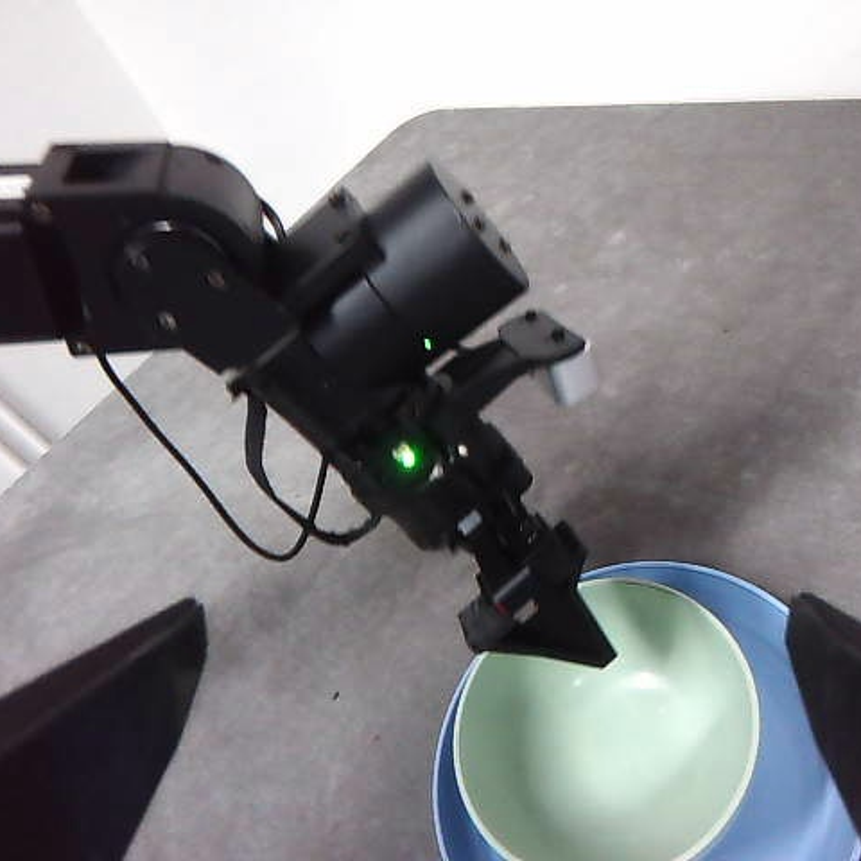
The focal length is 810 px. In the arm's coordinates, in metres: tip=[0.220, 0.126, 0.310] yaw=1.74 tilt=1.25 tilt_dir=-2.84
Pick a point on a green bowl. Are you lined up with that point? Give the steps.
Green bowl: at (623, 761)
Going straight down, the gripper lands: below the picture
Offset right in the picture ≈ -0.047 m
Offset up in the picture ≈ 0.115 m
Picture right, in the arm's axes = (cos(yaw), sin(yaw)) = (cos(1.74), sin(1.74)) = (-0.168, 0.986)
Picture up, in the arm's axes = (-sin(yaw), cos(yaw)) = (-0.986, -0.168)
Move = offset right * picture right + offset up * picture up = -0.047 * (-0.168, 0.986) + 0.115 * (-0.986, -0.168) = (-0.105, -0.066) m
Target = tip + move = (0.220, 0.126) + (-0.105, -0.066) = (0.115, 0.060) m
Distance to move = sqrt((-0.105)^2 + (-0.066)^2) = 0.124 m
Lined up (within 0.02 m)? 0.124 >= 0.02, so no
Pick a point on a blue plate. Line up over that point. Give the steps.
Blue plate: at (791, 817)
Going straight down, the gripper lands: below the picture
Offset right in the picture ≈ 0.021 m
Offset up in the picture ≈ 0.082 m
Picture right, in the arm's axes = (cos(yaw), sin(yaw)) = (cos(1.74), sin(1.74)) = (-0.168, 0.986)
Picture up, in the arm's axes = (-sin(yaw), cos(yaw)) = (-0.986, -0.168)
Move = offset right * picture right + offset up * picture up = 0.021 * (-0.168, 0.986) + 0.082 * (-0.986, -0.168) = (-0.084, 0.007) m
Target = tip + move = (0.220, 0.126) + (-0.084, 0.007) = (0.136, 0.133) m
Distance to move = sqrt((-0.084)^2 + 0.007^2) = 0.084 m
Lined up before the move (within 0.02 m)? 0.084 >= 0.02, so no
